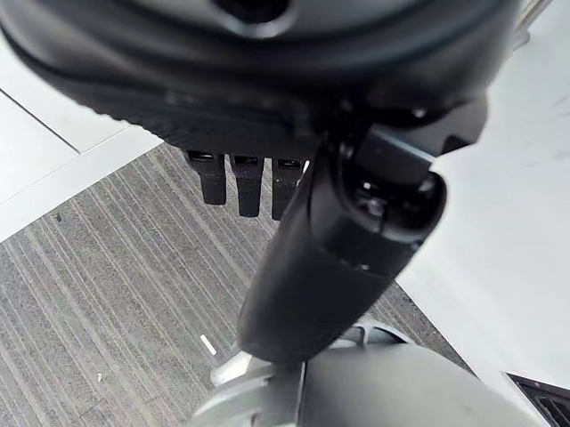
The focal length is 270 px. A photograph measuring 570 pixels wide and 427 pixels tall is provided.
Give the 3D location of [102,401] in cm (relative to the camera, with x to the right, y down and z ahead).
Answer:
(-39.3, 36.3, 54.7)

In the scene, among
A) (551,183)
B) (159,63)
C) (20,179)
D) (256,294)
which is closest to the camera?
(159,63)

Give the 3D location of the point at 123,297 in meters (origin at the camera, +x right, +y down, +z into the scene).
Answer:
(-0.377, 0.163, 0.591)

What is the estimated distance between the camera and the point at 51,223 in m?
0.619

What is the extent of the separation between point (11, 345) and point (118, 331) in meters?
0.230

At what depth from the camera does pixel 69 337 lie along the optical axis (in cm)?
57.1

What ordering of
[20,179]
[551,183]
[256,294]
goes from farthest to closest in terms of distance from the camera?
[20,179]
[551,183]
[256,294]

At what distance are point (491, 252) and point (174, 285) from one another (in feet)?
1.927

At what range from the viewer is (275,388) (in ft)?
0.267

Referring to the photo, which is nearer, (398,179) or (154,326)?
(398,179)

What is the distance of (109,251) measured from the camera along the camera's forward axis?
2.002ft

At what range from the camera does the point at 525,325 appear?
14.66 inches

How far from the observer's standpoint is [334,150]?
0.055m

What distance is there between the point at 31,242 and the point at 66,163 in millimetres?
212

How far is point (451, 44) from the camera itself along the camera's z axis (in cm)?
4.3

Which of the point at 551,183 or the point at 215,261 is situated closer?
the point at 551,183

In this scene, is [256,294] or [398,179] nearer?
[398,179]

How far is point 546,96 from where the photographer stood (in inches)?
7.51

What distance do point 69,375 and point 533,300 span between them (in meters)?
0.820

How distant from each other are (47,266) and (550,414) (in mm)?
1019

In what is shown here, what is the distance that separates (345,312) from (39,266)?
31.23 inches

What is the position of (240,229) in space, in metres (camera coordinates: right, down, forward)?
(-0.131, 0.014, 0.635)

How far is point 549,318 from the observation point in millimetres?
325
